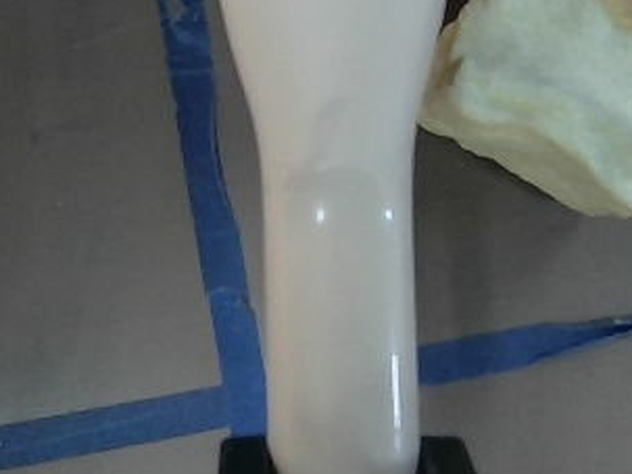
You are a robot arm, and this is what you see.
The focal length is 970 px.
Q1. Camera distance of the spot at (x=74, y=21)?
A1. Close to 21.0 cm.

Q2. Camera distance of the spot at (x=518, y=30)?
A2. Close to 19.6 cm.

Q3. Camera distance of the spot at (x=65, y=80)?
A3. Close to 21.1 cm.

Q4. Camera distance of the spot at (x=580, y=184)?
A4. Close to 20.5 cm.

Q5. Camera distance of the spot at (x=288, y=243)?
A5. Close to 14.5 cm.

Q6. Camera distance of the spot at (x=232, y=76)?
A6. Close to 21.7 cm.

